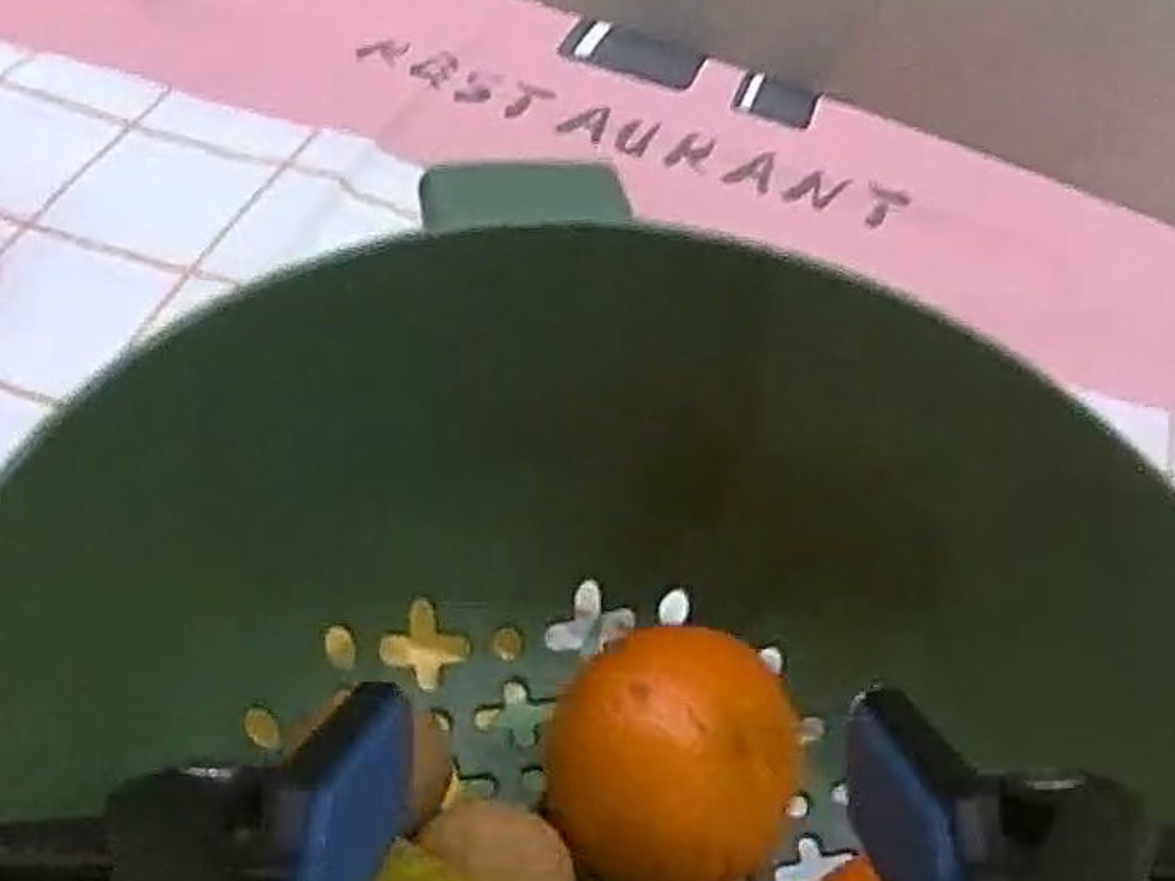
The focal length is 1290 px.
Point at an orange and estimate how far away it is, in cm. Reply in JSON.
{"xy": [675, 753], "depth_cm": 18.6}
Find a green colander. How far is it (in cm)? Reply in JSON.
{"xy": [485, 442], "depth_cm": 21.7}
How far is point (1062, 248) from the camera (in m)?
0.38
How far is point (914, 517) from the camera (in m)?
0.22
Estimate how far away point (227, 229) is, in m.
0.30
